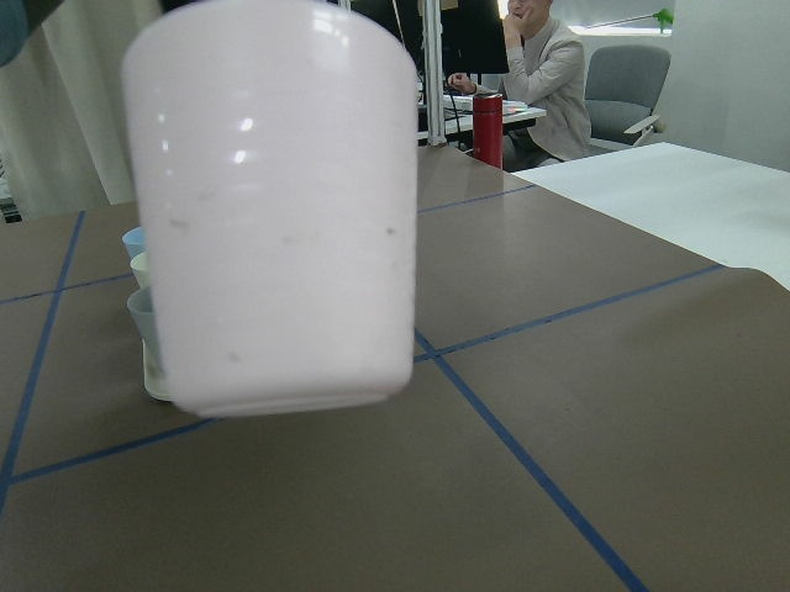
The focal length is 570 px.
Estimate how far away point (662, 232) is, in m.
1.067
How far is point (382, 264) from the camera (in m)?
0.152
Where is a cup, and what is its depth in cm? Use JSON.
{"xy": [273, 114], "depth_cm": 13.5}
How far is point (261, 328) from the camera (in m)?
0.138
